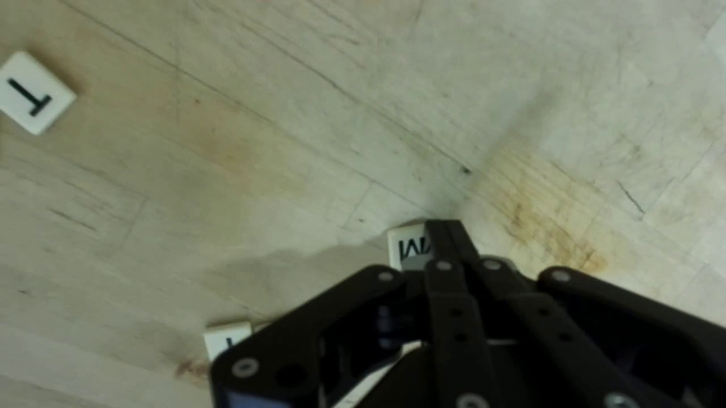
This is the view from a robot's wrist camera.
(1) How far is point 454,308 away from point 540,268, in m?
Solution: approx. 0.111 m
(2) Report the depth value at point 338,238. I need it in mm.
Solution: approx. 169 mm
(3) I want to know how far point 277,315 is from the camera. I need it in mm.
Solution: approx. 176 mm
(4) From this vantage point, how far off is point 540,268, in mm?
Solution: approx. 191 mm
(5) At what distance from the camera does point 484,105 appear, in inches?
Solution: approx. 6.3 in
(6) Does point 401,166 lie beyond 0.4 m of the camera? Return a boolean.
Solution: false
